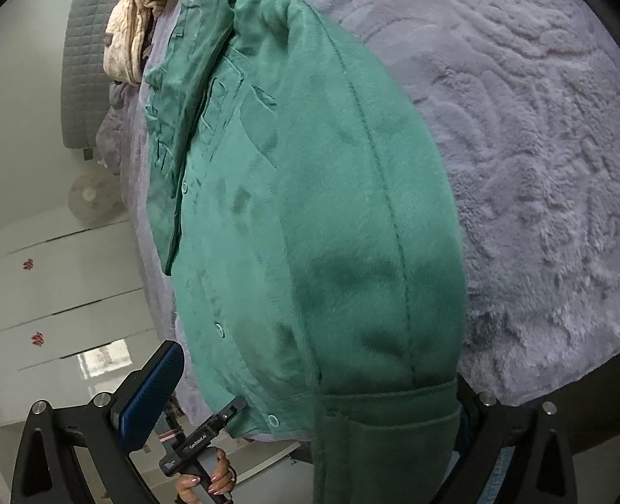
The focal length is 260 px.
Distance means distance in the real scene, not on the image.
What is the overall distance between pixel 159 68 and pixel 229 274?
0.422 meters

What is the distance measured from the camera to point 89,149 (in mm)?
1521

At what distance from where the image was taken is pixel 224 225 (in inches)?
7.63

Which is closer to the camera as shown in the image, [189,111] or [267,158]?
[267,158]

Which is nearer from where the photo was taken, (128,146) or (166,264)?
(166,264)

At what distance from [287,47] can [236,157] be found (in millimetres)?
80

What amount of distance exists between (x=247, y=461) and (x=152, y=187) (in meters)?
1.843

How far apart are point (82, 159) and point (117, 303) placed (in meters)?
1.345

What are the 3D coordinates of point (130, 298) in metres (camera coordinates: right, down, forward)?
(-1.490, 0.370, 1.785)

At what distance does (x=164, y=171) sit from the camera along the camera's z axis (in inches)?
15.19

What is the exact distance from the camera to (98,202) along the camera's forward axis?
1767mm

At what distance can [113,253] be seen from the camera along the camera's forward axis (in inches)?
72.83

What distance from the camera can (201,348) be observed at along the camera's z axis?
371mm

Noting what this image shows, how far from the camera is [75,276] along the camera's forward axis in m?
1.557

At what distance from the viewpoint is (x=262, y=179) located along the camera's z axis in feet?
0.451

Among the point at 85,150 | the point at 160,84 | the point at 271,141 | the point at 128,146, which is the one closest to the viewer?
the point at 271,141

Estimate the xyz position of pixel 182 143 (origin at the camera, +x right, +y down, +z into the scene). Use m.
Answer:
(-0.160, -0.141, 0.287)
